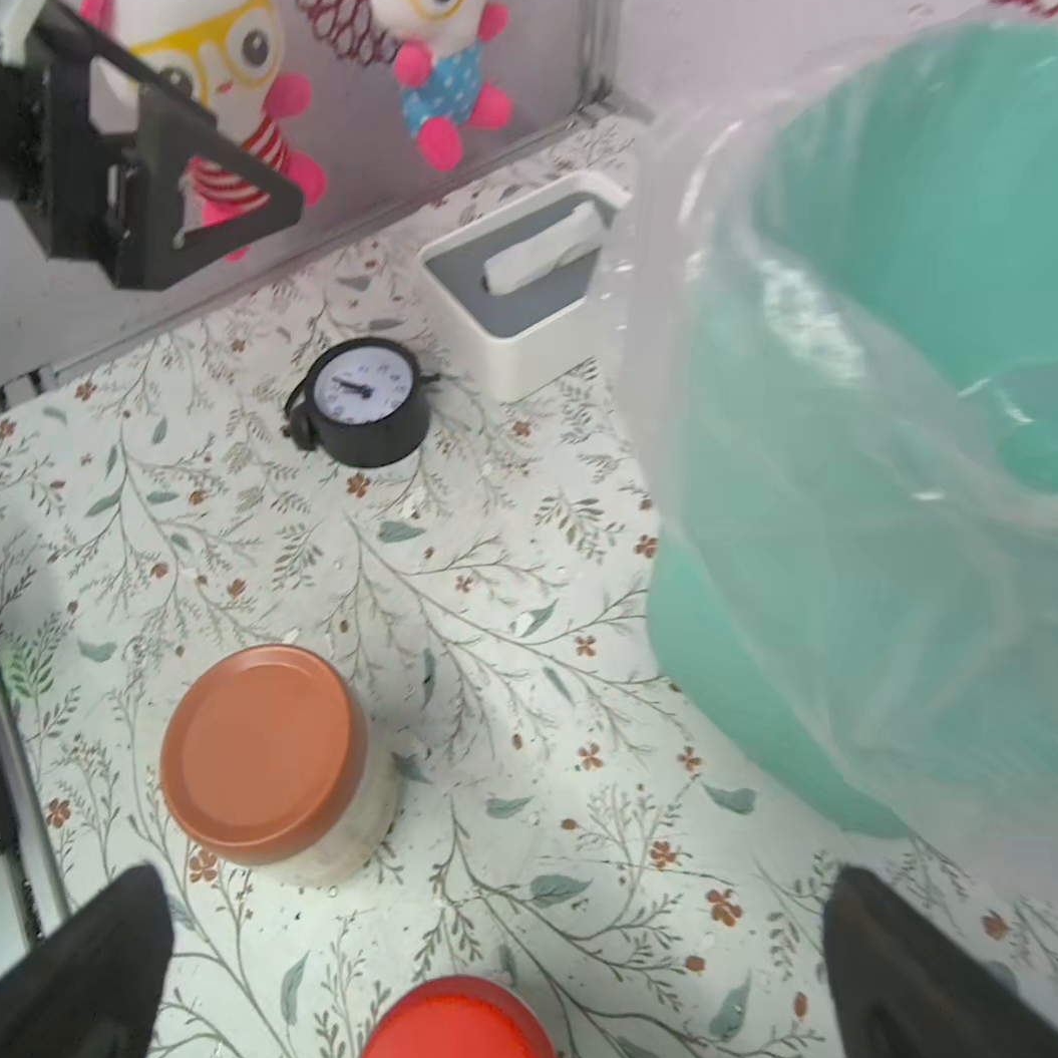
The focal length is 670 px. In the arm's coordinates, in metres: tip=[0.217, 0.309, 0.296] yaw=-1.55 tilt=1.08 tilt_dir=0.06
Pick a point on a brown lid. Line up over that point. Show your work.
Brown lid: pixel (262, 758)
Where the gripper would land: (539, 1003)
Offset right in the image: about -0.111 m
Offset up in the image: about 0.074 m
Image right, in the arm's axes = (cos(yaw), sin(yaw)) = (cos(-1.55), sin(-1.55)) = (0.021, -1.000)
Image up, in the arm's axes = (-sin(yaw), cos(yaw)) = (1.000, 0.021)
Move = offset right * image right + offset up * image up = -0.111 * (0.021, -1.000) + 0.074 * (1.000, 0.021) = (0.072, 0.113) m
Target = tip + move = (0.217, 0.309) + (0.072, 0.113) = (0.289, 0.422) m
Length of the move = sqrt(0.072^2 + 0.113^2) = 0.134 m
Lined up before the move (within 0.02 m)? 0.134 >= 0.02, so no
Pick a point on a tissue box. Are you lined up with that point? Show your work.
Tissue box: pixel (516, 336)
Where the gripper would land: (539, 1003)
Offset right in the image: about -0.005 m
Offset up in the image: about 0.365 m
Image right, in the arm's axes = (cos(yaw), sin(yaw)) = (cos(-1.55), sin(-1.55)) = (0.021, -1.000)
Image up, in the arm's axes = (-sin(yaw), cos(yaw)) = (1.000, 0.021)
Move = offset right * image right + offset up * image up = -0.005 * (0.021, -1.000) + 0.365 * (1.000, 0.021) = (0.365, 0.013) m
Target = tip + move = (0.217, 0.309) + (0.365, 0.013) = (0.582, 0.322) m
Length of the move = sqrt(0.365^2 + 0.013^2) = 0.365 m
Lined up (within 0.02 m)? 0.365 >= 0.02, so no
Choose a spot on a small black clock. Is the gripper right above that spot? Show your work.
Small black clock: pixel (356, 407)
Where the gripper would land: (539, 1003)
Offset right in the image: about -0.120 m
Offset up in the image: about 0.326 m
Image right, in the arm's axes = (cos(yaw), sin(yaw)) = (cos(-1.55), sin(-1.55)) = (0.021, -1.000)
Image up, in the arm's axes = (-sin(yaw), cos(yaw)) = (1.000, 0.021)
Move = offset right * image right + offset up * image up = -0.120 * (0.021, -1.000) + 0.326 * (1.000, 0.021) = (0.323, 0.127) m
Target = tip + move = (0.217, 0.309) + (0.323, 0.127) = (0.540, 0.436) m
Length of the move = sqrt(0.323^2 + 0.127^2) = 0.347 m
Lined up (within 0.02 m)? 0.347 >= 0.02, so no
